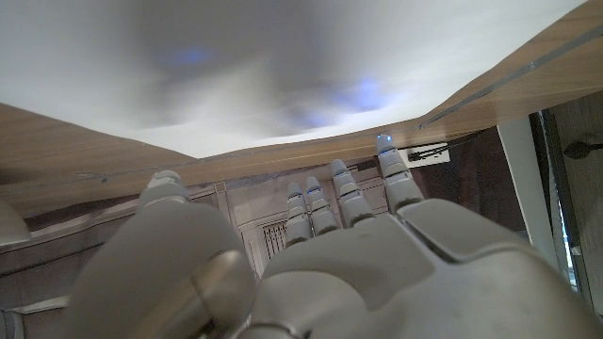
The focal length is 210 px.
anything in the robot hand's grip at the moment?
Nothing in its grip

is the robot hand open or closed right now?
Open, fingers extended

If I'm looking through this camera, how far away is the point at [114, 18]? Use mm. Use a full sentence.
In camera coordinates, the point at [114, 18] has a depth of 71 millimeters.

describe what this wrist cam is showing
A grey robotic hand with its fingers extended is near the edge of a wooden surface with a large white sheet on it, with panelling and a dark cable in the background.

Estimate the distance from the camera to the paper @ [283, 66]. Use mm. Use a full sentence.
The distance between the camera and the paper @ [283, 66] comes out to 110 millimeters.

